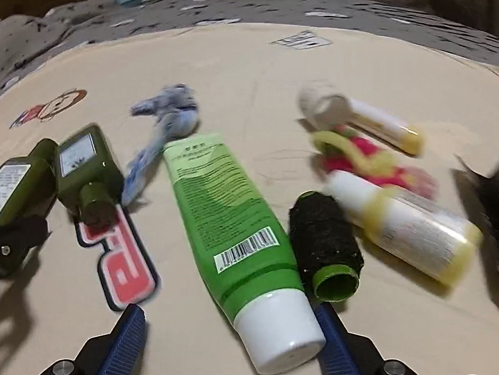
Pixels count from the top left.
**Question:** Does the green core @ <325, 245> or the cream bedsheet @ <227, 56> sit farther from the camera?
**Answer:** the cream bedsheet

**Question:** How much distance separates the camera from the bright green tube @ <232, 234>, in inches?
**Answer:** 5.2 in

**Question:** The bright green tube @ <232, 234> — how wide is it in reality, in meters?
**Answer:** 0.041 m

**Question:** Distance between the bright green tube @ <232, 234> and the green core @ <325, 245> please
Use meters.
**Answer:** 0.041 m

